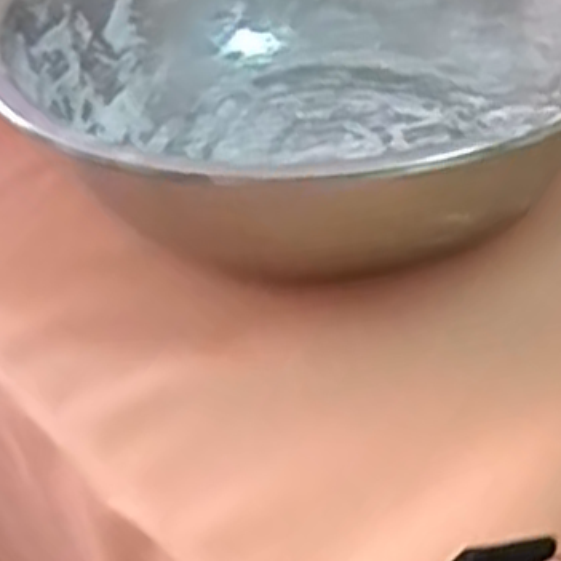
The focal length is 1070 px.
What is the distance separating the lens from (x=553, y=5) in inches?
24.31

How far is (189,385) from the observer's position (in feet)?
1.594

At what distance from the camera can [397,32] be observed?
2.275ft

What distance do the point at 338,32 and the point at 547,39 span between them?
13.5 centimetres

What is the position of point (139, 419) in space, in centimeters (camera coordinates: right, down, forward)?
(-6.2, 6.2, 46.9)

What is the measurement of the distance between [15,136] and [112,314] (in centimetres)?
17.9

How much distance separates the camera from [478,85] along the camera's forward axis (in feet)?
2.166

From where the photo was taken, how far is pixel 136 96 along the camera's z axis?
0.658 metres

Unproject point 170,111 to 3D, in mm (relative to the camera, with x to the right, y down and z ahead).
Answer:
(-68, -103, 668)

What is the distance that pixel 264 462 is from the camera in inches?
17.63

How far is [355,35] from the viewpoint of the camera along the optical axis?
0.697 metres

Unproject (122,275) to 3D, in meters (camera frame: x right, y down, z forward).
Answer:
(-0.083, -0.002, 0.561)

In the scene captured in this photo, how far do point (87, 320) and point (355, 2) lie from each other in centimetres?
29.4

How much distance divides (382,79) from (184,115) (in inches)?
4.91

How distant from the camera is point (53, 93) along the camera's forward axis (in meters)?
0.596

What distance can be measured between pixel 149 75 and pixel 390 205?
0.269m

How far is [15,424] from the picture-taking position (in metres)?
0.505
